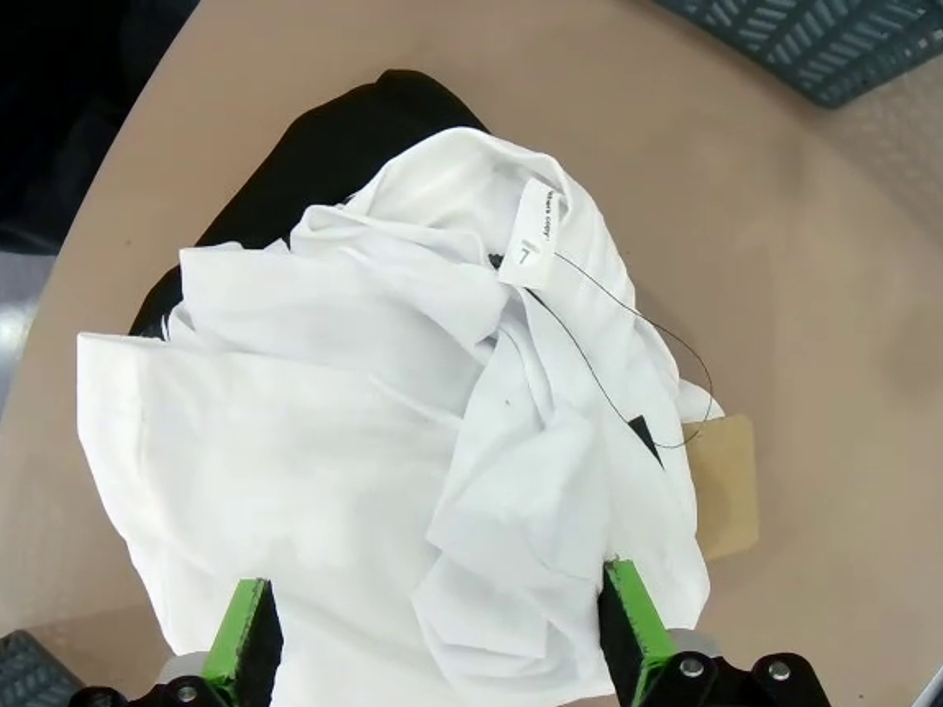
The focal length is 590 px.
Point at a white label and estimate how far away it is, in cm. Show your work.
Position in the image: (528, 248)
Edge pixels: (514, 229), (556, 242)
Size in the image = sqrt((556 - 514)^2 + (242 - 229)^2) = 44 px
Physical size: about 1.3 cm
Depth = focal length * physical size / size in the image = 590 * 1.3 / 44 = 17.4 cm
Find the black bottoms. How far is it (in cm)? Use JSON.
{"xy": [353, 132], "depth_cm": 23.1}
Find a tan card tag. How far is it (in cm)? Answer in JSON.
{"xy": [725, 483], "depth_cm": 20.5}
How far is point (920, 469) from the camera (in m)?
0.24
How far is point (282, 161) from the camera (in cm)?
23.3
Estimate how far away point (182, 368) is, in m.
0.15
